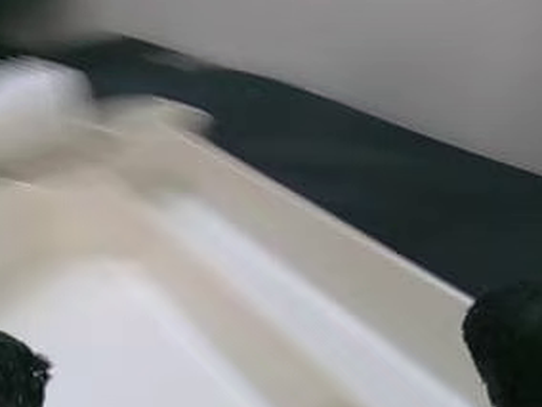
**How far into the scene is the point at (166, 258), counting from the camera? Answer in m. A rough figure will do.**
0.30 metres

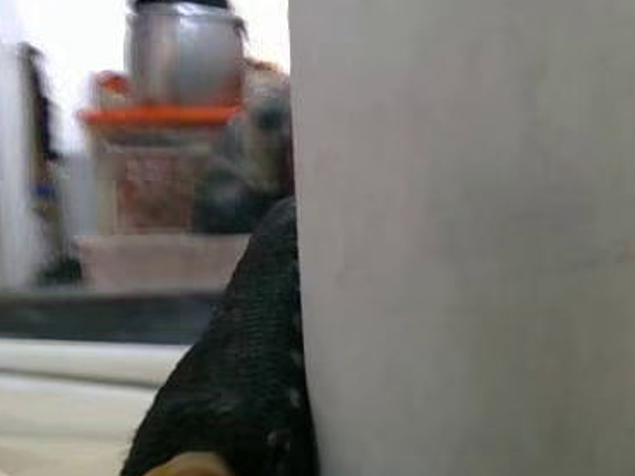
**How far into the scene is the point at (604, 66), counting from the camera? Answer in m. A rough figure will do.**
0.05 metres

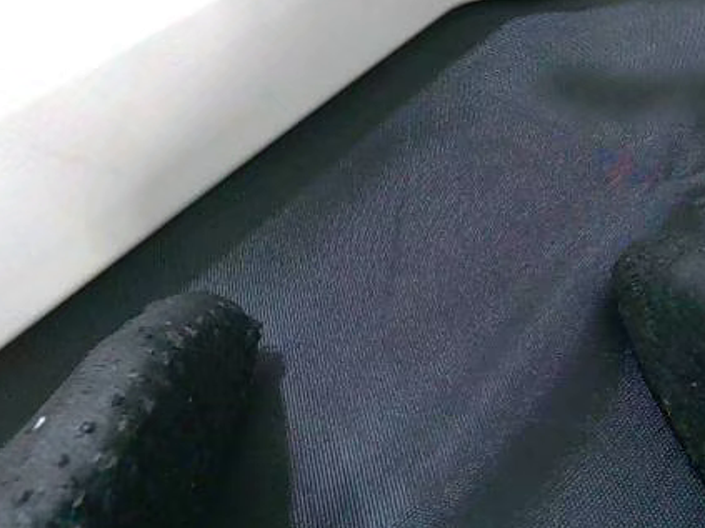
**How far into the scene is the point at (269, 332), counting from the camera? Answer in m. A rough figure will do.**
0.11 metres

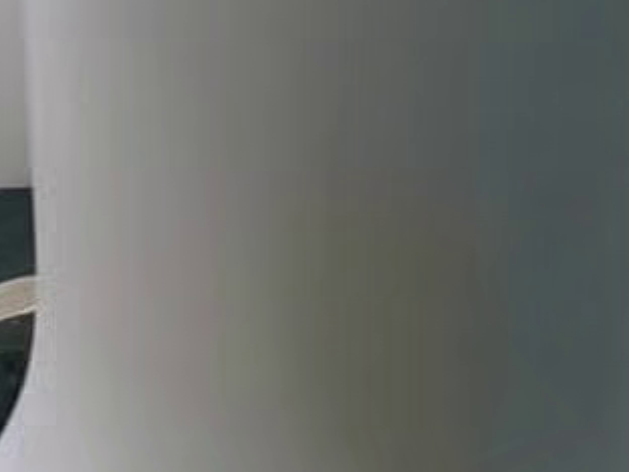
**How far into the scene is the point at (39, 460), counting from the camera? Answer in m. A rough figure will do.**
0.06 metres

